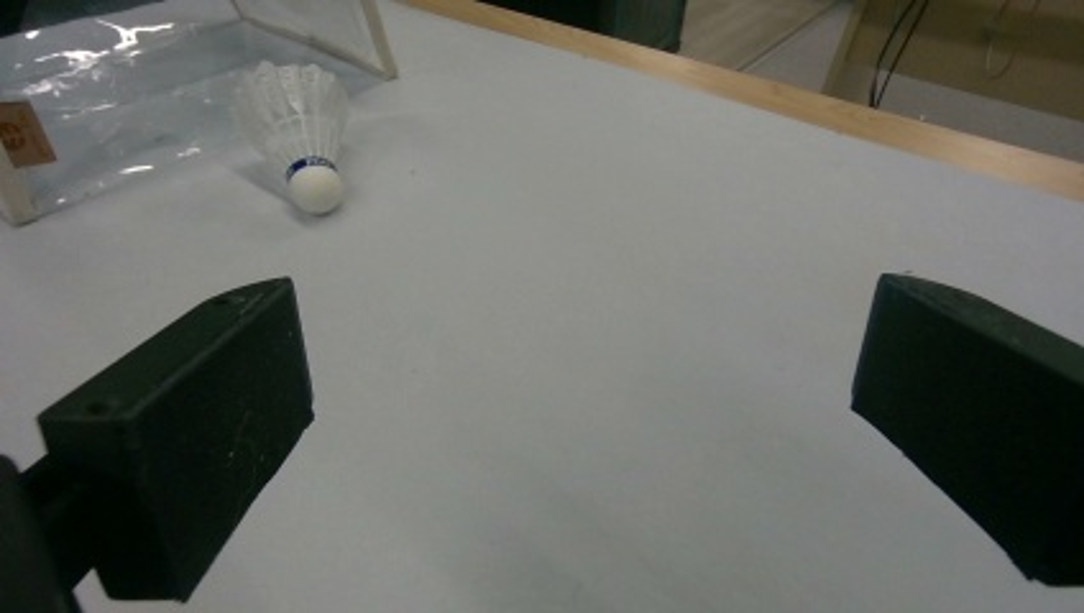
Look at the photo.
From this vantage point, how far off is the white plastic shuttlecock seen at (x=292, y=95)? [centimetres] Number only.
29.3
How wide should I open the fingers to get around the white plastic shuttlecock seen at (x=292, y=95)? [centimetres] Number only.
4.9
